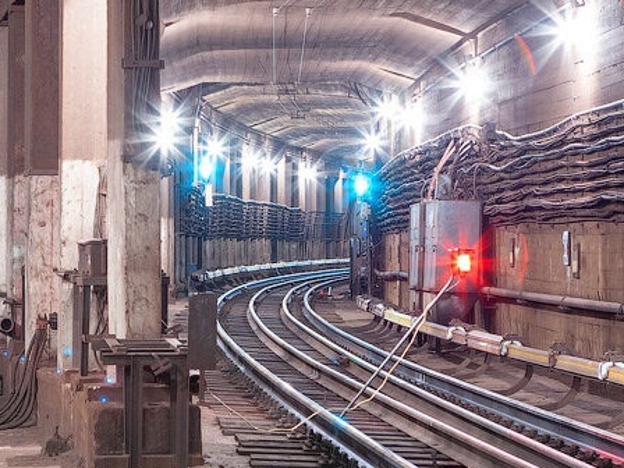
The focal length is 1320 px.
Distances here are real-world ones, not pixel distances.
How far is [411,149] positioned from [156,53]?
61.6ft

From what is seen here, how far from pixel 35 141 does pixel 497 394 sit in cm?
554

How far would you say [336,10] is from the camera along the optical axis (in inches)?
876

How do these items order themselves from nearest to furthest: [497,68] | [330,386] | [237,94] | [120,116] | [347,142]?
[120,116] → [330,386] → [497,68] → [237,94] → [347,142]

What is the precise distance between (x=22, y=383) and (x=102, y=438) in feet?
13.2

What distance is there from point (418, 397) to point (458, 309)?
6.31 m

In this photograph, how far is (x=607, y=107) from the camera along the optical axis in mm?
16290

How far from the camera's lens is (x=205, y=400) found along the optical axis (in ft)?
48.6

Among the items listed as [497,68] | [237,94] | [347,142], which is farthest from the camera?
[347,142]

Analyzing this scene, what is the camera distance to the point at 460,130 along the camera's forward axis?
75.5ft

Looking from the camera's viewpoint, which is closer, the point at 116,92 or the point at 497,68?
the point at 116,92

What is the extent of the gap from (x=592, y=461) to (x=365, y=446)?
1.79 meters

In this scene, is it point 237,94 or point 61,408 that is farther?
point 237,94

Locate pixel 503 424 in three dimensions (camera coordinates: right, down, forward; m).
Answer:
(1.82, 1.83, 13.09)

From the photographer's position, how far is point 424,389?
50.7ft

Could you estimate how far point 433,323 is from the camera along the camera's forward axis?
20398 mm

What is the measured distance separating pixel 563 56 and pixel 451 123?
21.5 feet

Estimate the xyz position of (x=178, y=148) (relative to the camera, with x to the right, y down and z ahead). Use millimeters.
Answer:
(-2897, -1871, 28643)

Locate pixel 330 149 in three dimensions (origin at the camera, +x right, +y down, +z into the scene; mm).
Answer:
(741, -3568, 56493)

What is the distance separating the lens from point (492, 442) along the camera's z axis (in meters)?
11.6

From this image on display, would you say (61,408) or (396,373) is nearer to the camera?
(61,408)

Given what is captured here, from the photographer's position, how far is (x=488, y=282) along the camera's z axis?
833 inches

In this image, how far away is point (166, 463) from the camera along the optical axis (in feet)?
32.1
